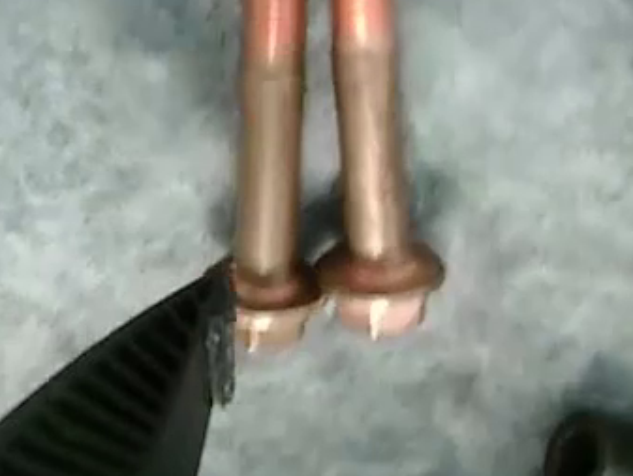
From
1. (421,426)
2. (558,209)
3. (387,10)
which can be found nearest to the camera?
(387,10)

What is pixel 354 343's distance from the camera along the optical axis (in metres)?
0.158

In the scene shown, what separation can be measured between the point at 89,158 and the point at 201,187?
0.019 meters

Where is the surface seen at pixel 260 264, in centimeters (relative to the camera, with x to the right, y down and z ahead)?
(-0.9, 0.4, 13.9)

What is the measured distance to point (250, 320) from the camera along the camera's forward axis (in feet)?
0.461

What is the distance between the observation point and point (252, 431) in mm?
166

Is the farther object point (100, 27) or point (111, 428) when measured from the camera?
point (100, 27)

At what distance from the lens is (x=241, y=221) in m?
0.139

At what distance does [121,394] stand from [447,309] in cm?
6.9

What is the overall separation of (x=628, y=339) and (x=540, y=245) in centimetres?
2.7

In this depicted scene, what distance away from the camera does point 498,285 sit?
15.3cm

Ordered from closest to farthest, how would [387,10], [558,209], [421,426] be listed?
[387,10], [558,209], [421,426]

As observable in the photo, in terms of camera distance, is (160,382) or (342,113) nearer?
(160,382)

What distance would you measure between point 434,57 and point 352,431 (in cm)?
7.5

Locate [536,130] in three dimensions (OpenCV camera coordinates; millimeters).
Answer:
(35, -17, 139)

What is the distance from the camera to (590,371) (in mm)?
163

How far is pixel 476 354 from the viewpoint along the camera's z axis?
6.30 inches

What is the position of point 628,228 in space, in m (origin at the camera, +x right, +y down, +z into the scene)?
(0.053, -0.002, 0.149)

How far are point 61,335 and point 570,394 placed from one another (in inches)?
3.74

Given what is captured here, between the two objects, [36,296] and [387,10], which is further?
[36,296]

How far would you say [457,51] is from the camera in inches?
5.20

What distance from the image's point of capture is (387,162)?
0.136 metres
